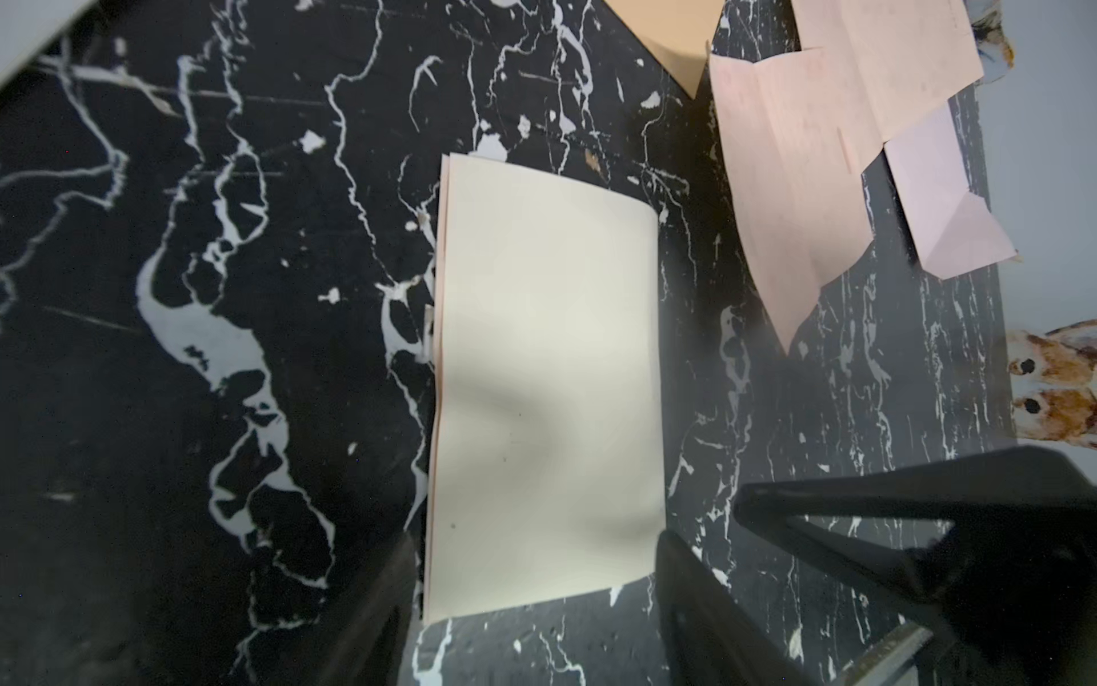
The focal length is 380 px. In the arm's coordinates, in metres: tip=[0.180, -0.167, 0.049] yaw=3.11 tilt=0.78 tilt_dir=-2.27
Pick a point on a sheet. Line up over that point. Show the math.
Sheet: pixel (797, 198)
Spot straight below the gripper: (479, 511)
Gap right in the image ≈ 0.213 m
Gap up in the image ≈ 0.150 m
Image right, in the arm's axes = (cos(yaw), sin(yaw)) = (cos(3.11), sin(3.11)) = (-1.000, 0.032)
Image up, in the arm's axes = (-sin(yaw), cos(yaw)) = (-0.032, -1.000)
Move = gap right · image right + gap up · image up = 0.213 · (-1.000, 0.032) + 0.150 · (-0.032, -1.000) = (-0.218, -0.143) m
Target = tip + move = (0.180, -0.167) + (-0.218, -0.143) = (-0.038, -0.310) m
Length of the move = √((-0.218)² + (-0.143)²) = 0.261 m
Lined up before the move (within 0.02 m)? 0.261 ≥ 0.02, so no
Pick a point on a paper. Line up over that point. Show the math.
Paper: pixel (546, 520)
Spot straight below the gripper: (479, 511)
Gap right in the image ≈ 0.025 m
Gap up in the image ≈ -0.007 m
Image right, in the arm's axes = (cos(yaw), sin(yaw)) = (cos(3.11), sin(3.11)) = (-1.000, 0.032)
Image up, in the arm's axes = (-sin(yaw), cos(yaw)) = (-0.032, -1.000)
Move = gap right · image right + gap up · image up = 0.025 · (-1.000, 0.032) + (-0.007) · (-0.032, -1.000) = (-0.025, 0.008) m
Target = tip + move = (0.180, -0.167) + (-0.025, 0.008) = (0.155, -0.159) m
Length of the move = √((-0.025)² + 0.008²) = 0.026 m
Lined up before the move (within 0.02 m)? 0.026 ≥ 0.02, so no
